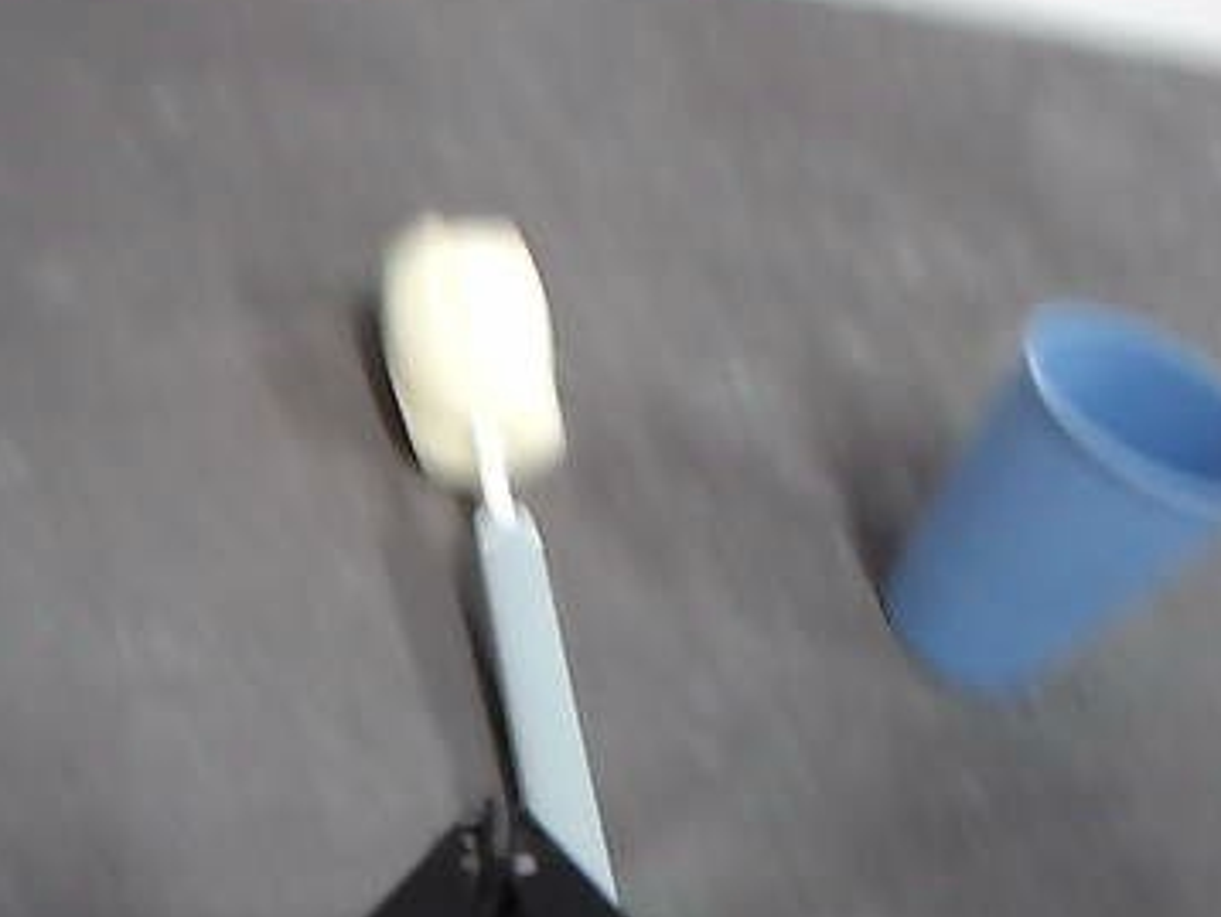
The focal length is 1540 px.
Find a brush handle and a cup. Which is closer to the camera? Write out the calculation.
Brush handle: pixel (557, 795), depth ≈ 39.4 cm
Cup: pixel (1004, 540), depth ≈ 45.9 cm
Depths: 39.4 < 45.9
Closer: brush handle
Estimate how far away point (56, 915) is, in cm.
34.7
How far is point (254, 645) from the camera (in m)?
0.42
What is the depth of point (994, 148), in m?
0.81
